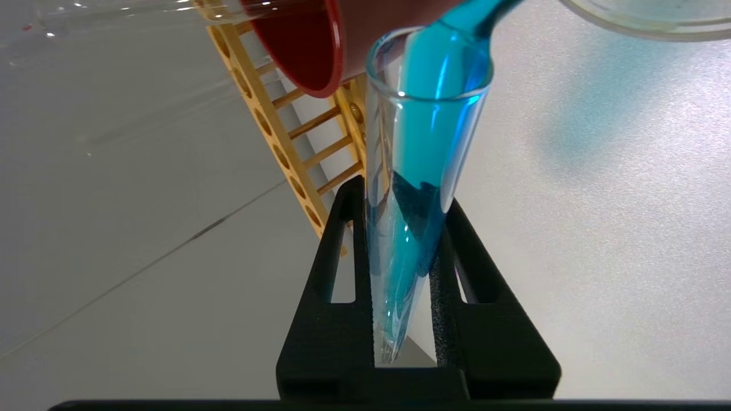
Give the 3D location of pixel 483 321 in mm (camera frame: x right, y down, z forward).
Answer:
(25, 24, 76)

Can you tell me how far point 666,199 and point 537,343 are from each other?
0.125 m

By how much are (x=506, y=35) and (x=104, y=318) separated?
0.529 m

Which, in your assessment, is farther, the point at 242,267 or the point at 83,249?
the point at 242,267

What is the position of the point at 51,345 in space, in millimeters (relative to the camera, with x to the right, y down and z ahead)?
(-366, 168, 430)

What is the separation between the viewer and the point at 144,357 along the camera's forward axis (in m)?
0.493

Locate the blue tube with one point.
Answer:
[425,170]

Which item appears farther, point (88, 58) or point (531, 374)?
point (88, 58)

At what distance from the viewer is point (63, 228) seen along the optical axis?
40.4cm

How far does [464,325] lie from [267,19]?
0.151 meters

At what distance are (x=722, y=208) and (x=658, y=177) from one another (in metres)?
0.022

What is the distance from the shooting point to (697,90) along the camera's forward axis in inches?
4.79

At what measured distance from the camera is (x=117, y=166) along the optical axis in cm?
41.3

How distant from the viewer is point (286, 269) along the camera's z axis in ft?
1.882

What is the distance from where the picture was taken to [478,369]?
0.066 meters

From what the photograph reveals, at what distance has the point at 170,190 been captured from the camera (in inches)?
17.75

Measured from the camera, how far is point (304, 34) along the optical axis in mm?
165

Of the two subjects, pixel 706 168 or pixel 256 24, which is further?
pixel 256 24
